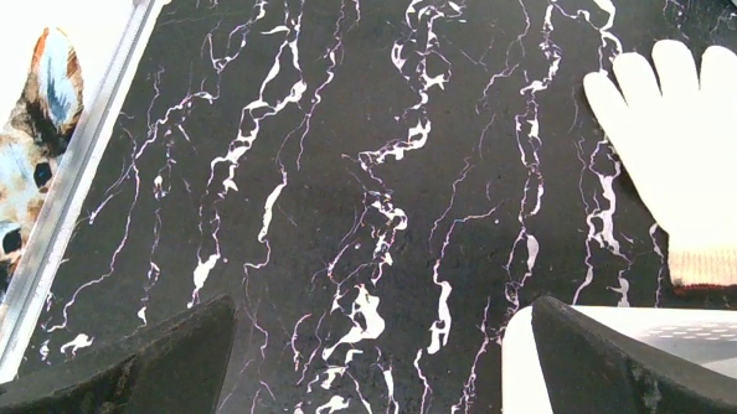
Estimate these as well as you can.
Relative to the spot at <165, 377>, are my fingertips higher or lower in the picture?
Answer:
higher
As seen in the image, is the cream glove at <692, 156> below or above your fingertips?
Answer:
above
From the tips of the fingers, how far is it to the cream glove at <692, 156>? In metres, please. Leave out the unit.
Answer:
0.332
